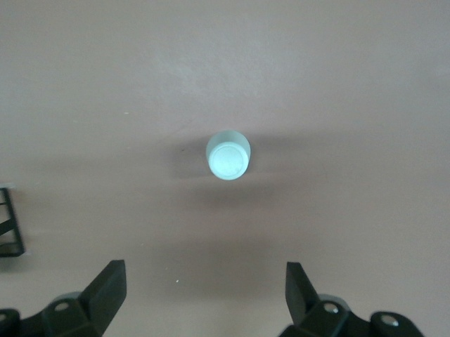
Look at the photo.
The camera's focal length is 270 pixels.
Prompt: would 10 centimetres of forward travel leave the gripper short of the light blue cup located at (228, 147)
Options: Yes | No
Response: Yes

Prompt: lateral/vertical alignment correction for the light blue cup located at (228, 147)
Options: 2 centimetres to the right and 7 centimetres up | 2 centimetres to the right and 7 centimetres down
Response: 2 centimetres to the right and 7 centimetres up

